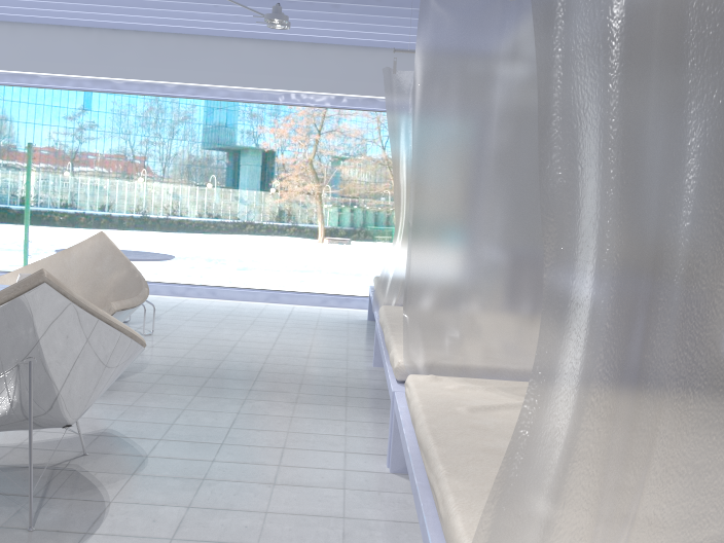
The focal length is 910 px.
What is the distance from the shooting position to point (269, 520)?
2.90 m

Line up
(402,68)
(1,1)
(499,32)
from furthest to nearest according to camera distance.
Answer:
(402,68)
(1,1)
(499,32)

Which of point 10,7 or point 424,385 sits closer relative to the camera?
point 424,385

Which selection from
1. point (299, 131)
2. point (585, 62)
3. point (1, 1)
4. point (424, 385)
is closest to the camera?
point (585, 62)

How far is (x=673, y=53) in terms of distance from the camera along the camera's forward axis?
1286mm

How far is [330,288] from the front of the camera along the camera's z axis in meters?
10.3

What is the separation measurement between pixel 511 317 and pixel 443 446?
1.20 m

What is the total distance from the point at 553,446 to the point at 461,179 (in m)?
2.24

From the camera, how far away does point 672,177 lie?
130cm

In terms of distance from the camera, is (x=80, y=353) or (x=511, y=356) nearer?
(x=80, y=353)

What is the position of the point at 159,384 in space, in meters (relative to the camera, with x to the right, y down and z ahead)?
(-1.05, 0.58, 4.76)

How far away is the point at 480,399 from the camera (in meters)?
3.01

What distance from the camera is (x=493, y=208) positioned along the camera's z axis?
11.4ft

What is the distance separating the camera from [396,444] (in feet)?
11.5

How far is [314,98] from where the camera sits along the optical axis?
336 inches

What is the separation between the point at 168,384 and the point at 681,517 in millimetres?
3756

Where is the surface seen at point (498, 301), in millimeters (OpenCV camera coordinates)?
(519, 115, 3493)

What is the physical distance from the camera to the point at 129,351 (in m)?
3.02

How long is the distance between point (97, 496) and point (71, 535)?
1.13 ft

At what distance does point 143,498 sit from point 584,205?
85.5 inches

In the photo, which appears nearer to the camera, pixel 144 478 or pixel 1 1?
pixel 144 478

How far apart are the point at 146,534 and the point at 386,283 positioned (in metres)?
3.22

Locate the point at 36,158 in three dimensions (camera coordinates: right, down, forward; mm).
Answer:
(-3659, -1266, 10163)
